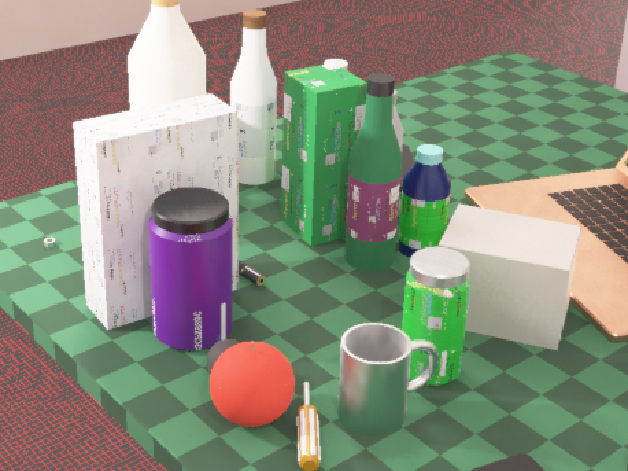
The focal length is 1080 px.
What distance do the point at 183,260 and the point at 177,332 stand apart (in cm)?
8.8

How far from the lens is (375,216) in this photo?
1236mm

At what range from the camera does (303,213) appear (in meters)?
1.314

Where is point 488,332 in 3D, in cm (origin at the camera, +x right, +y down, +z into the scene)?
(18.7, 10.4, 116.3)

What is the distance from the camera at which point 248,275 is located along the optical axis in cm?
123.6

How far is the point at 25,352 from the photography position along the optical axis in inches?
88.77

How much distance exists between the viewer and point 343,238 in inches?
52.71

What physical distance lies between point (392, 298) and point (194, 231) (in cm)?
27.9

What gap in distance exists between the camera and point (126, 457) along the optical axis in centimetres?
198.6

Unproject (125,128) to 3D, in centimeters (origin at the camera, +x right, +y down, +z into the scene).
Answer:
(-18.9, -10.7, 107.3)

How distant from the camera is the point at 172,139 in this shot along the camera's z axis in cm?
108.9

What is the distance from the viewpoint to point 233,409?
3.241ft

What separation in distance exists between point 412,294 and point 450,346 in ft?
0.217

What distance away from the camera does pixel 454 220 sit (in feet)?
3.871

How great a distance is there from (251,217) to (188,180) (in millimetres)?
261

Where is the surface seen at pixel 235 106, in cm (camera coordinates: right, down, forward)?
(-10.4, -17.0, 141.4)
